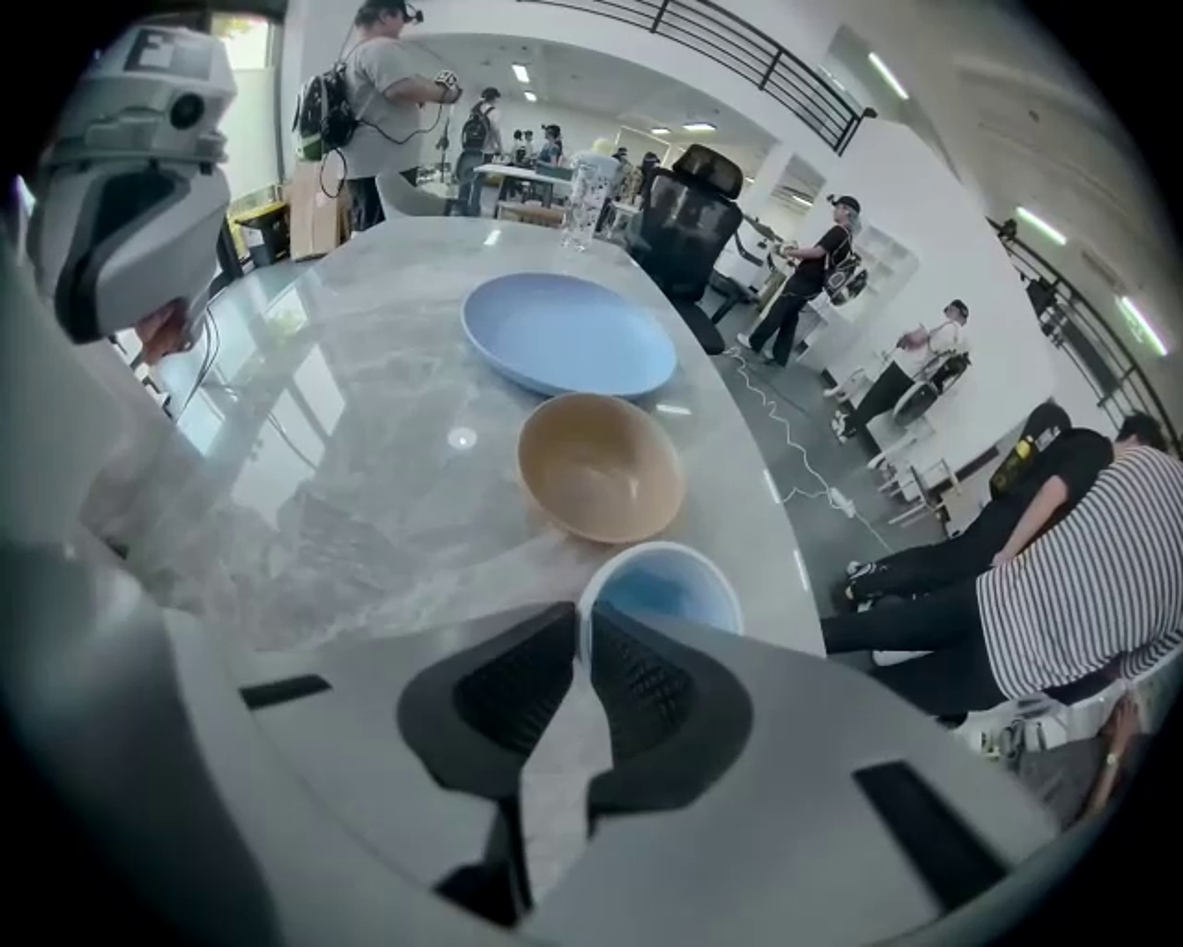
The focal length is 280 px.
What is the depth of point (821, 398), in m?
2.441
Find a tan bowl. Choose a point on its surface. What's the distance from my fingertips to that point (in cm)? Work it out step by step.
Where the fingertips would meet: pixel (568, 599), depth ≈ 10.7 cm
Tan bowl: pixel (603, 465), depth ≈ 23.4 cm
Ahead = object depth - fingertip depth = 23.4 - 10.7 = 12.7 cm
Right of the fingertips ≈ 2.1 cm
Down from the fingertips ≈ -5.5 cm
Straight-line distance = √(ahead² + right² + down²) = √(12.7² + 2.1² + (-5.5)²) = 14.0 cm
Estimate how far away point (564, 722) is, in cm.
14.1
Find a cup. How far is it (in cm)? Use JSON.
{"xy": [670, 589], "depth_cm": 12.9}
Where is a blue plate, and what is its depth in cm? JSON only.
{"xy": [568, 332], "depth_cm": 34.1}
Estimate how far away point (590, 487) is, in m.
0.223
